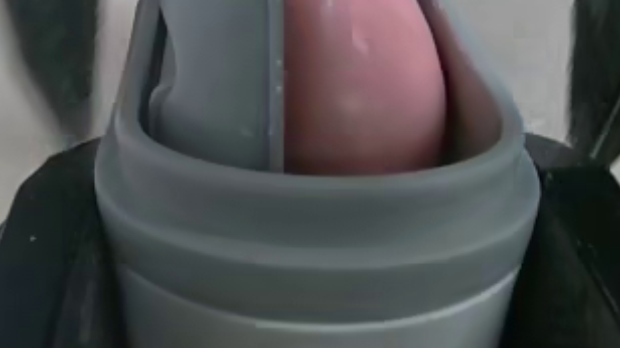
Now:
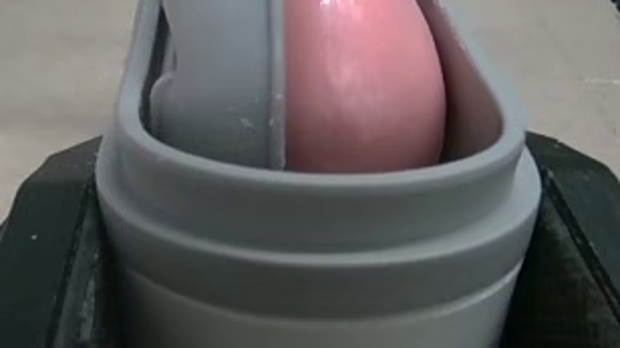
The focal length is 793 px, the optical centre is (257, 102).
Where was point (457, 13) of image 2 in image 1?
on the gripper
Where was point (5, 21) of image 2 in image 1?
out of view
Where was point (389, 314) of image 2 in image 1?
on the gripper
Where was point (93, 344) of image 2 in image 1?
on the gripper
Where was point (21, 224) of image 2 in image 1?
on the gripper
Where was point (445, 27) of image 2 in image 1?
on the gripper
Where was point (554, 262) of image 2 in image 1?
on the gripper
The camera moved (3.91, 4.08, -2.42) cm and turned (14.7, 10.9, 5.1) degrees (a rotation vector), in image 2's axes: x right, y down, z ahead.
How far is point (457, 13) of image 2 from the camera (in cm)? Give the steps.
Same point in image 1: it moves with the camera, so can't triangulate
Depth by eye ≈ 8.4 cm
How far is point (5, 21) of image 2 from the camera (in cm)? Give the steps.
Same point in image 1: out of view, so can't triangulate
Depth by eye ≈ 24.1 cm
